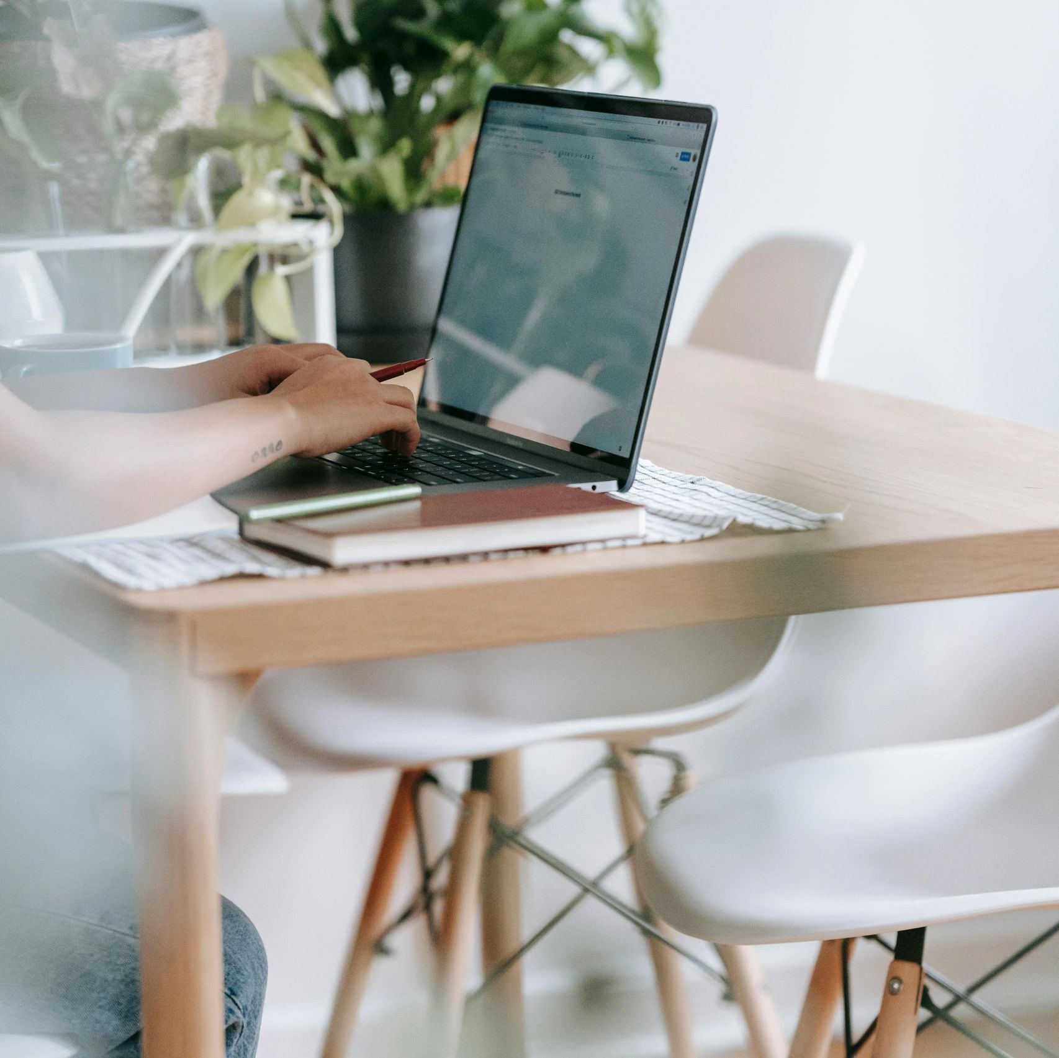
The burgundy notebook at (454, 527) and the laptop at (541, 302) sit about 29 cm from each other.
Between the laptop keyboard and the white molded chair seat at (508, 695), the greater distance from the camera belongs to the white molded chair seat.
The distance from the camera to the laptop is 126 cm.
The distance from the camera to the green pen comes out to 103 cm.
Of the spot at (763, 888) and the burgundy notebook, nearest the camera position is the burgundy notebook.
